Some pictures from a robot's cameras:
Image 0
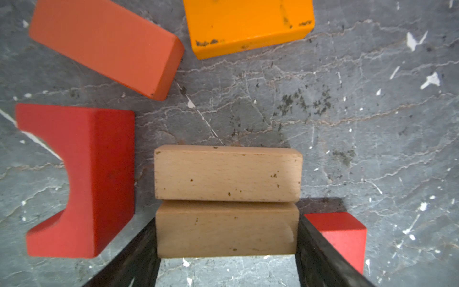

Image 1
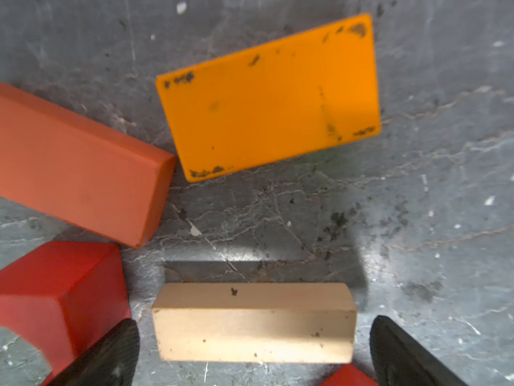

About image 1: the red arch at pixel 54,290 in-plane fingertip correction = left: 2 in, up: 1 in
